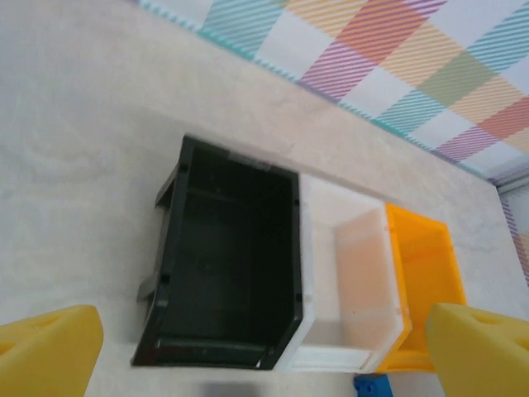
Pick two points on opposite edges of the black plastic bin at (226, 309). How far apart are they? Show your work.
True size ~ 18.0 cm
Edge pixels: (212, 365), (245, 157)
Apparent size = sqrt((245 - 212)**2 + (365 - 157)**2) = 211 px
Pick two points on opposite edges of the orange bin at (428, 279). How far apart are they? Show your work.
True size ~ 17.8 cm
Edge pixels: (419, 369), (428, 218)
Apparent size = sqrt((428 - 419)**2 + (369 - 218)**2) = 151 px
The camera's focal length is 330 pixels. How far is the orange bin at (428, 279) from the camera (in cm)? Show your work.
Distance from the camera = focal length * true size / apparent size = 330 * 17.8 / 151 = 38.9 cm
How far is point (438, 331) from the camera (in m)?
0.09
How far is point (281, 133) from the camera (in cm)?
45.2
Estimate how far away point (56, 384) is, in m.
0.07
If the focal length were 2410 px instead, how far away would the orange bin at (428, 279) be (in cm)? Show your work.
Distance from the camera = focal length * true size / apparent size = 2410 * 17.8 / 151 = 284.1 cm
